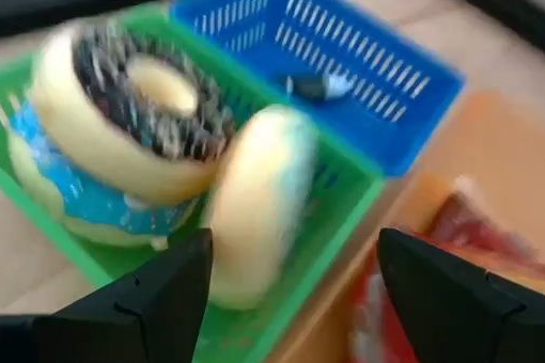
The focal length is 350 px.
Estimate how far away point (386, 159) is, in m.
0.22
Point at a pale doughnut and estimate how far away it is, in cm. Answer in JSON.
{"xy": [255, 203], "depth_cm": 10.6}
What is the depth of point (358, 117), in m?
0.25
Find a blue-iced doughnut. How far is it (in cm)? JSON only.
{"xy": [79, 192], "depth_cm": 12.1}
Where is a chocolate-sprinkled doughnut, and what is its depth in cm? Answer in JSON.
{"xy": [138, 107], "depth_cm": 11.7}
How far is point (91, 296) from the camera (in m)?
0.07
